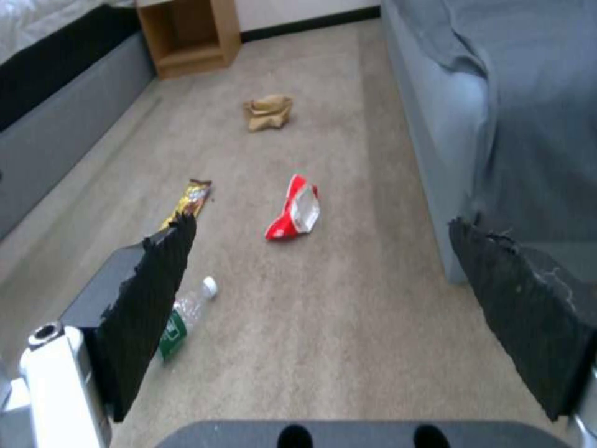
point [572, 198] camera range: 14.9 inches
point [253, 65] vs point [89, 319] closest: point [89, 319]
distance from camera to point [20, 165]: 38.5 inches
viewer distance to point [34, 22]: 40.4 inches
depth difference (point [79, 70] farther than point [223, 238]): 18.7 inches
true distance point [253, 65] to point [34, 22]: 33.8 inches
